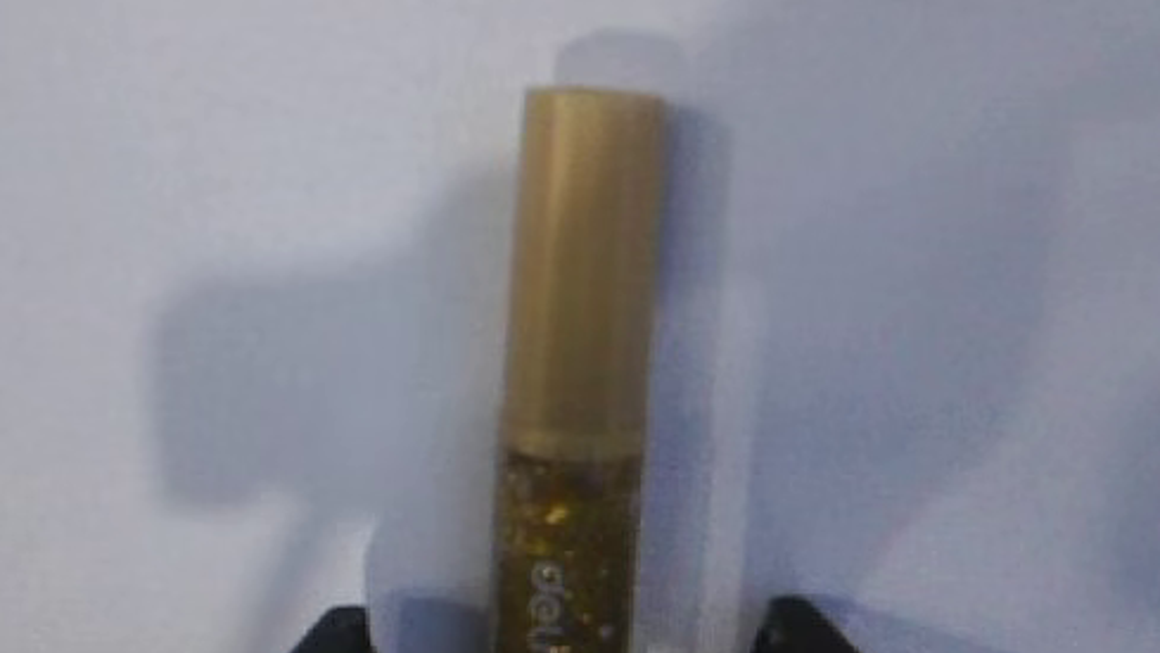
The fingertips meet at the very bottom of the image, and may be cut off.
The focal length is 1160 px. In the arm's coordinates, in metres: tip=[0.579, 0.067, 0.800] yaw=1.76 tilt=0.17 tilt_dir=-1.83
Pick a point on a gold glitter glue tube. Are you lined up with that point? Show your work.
Gold glitter glue tube: at (594, 146)
Going straight down, the gripper lands at: (558, 636)
Offset right in the image ≈ 0.004 m
Offset up in the image ≈ 0.050 m
Image right, in the arm's axes = (cos(yaw), sin(yaw)) = (cos(1.76), sin(1.76)) = (-0.188, 0.982)
Image up, in the arm's axes = (-sin(yaw), cos(yaw)) = (-0.982, -0.188)
Move = offset right × image right + offset up × image up = 0.004 × (-0.188, 0.982) + 0.050 × (-0.982, -0.188) = (-0.050, -0.005) m
Target = tip + move = (0.579, 0.067) + (-0.050, -0.005) = (0.529, 0.062) m
Length of the move = √((-0.050)² + (-0.005)²) = 0.050 m
Lined up (within 0.02 m)? 0.050 ≥ 0.02, so no
